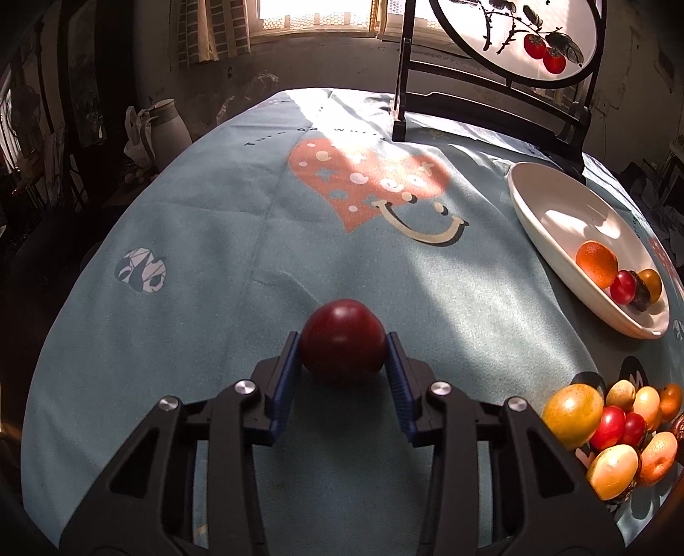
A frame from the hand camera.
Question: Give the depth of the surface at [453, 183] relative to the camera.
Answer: 0.236m

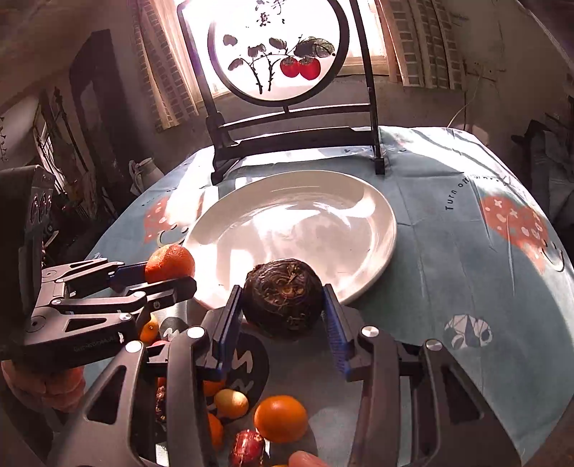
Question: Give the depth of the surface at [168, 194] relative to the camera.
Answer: 0.472m

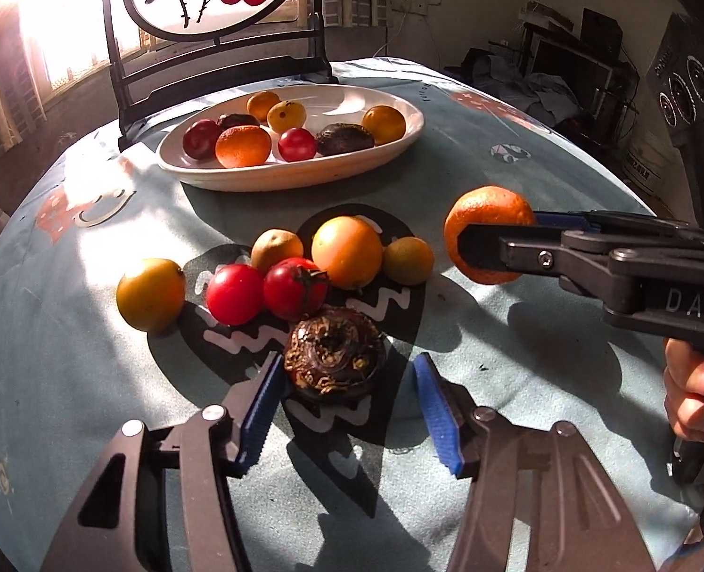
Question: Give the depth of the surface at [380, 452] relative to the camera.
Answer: 0.103m

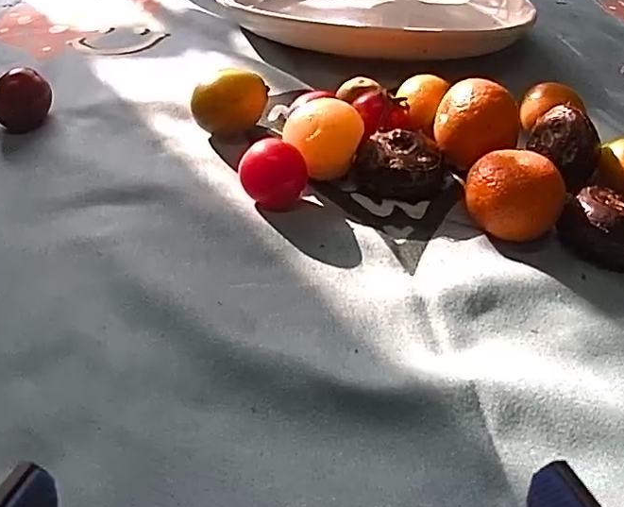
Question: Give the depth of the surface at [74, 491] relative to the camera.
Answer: 0.156m

